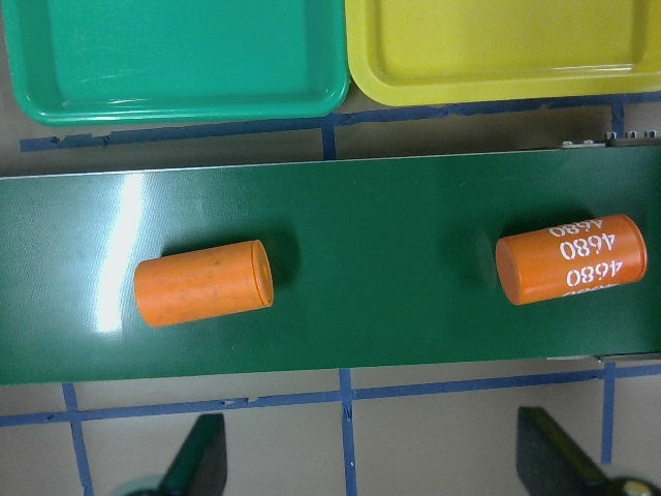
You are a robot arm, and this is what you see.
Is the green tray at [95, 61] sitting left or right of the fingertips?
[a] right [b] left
[b] left
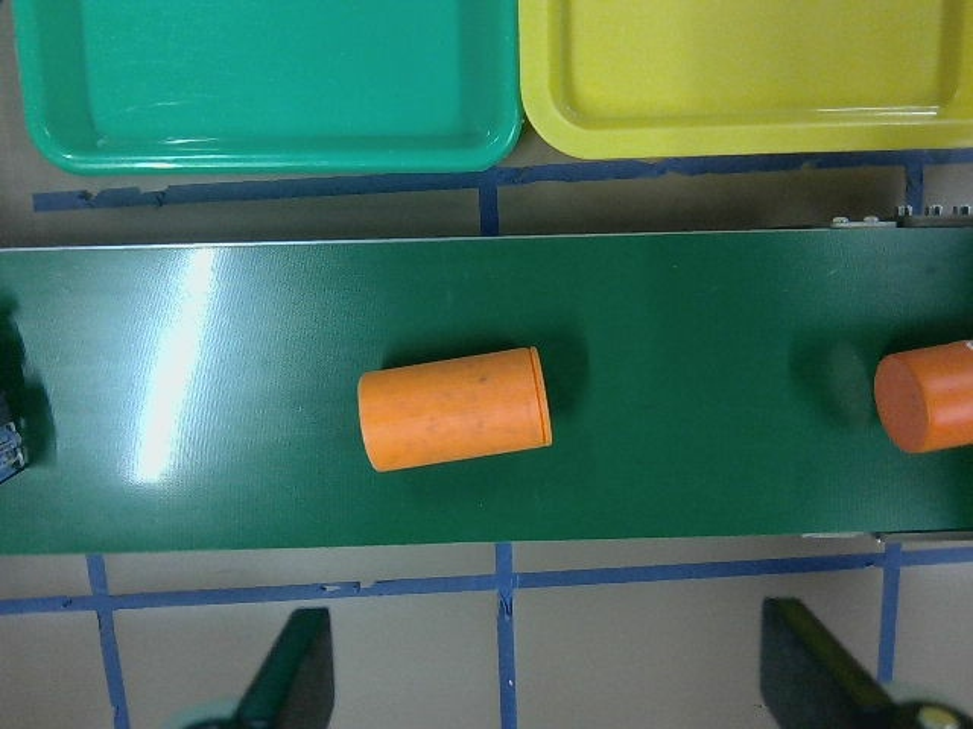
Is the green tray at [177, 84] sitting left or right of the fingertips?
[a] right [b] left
[b] left
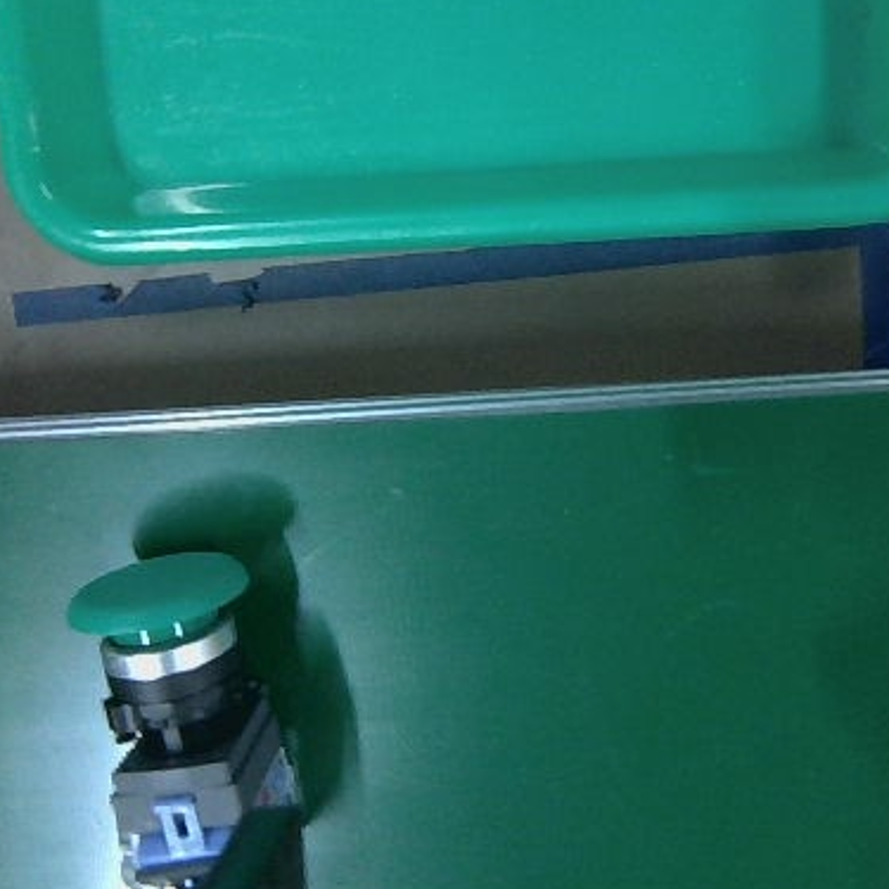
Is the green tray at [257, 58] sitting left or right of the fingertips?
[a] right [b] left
[b] left
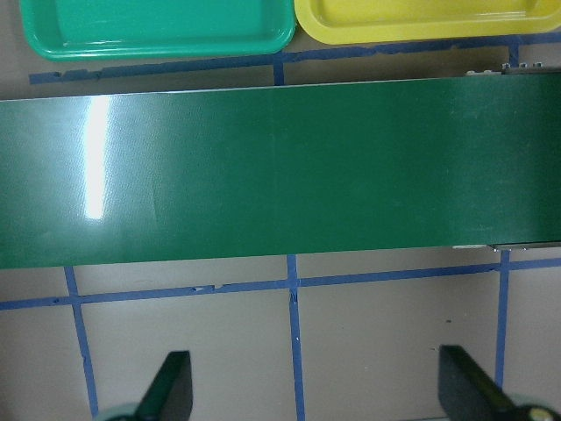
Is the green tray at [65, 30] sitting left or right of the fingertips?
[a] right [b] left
[b] left
